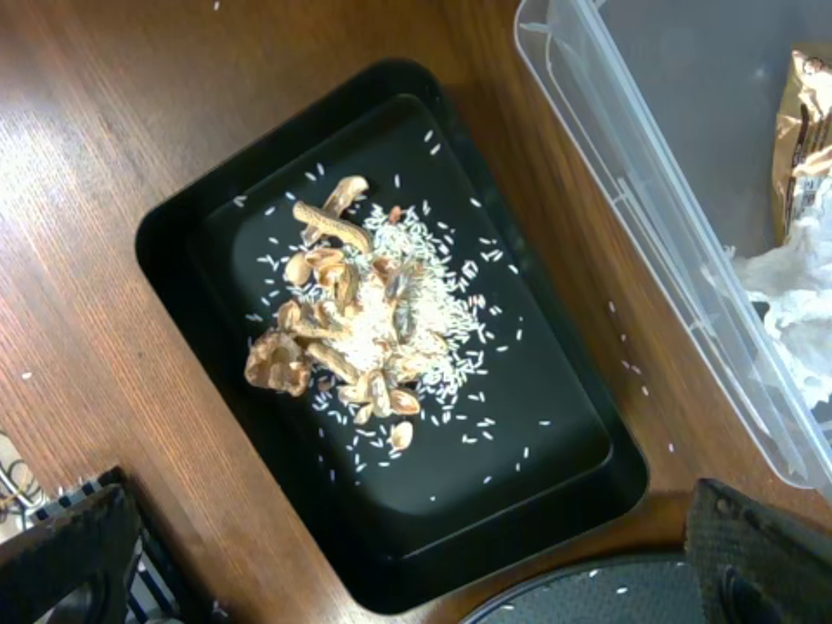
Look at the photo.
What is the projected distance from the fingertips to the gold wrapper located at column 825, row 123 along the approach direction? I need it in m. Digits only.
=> 0.211
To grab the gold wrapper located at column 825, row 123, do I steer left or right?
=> right
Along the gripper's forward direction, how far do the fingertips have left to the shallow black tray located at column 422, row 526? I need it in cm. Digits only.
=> 19.5
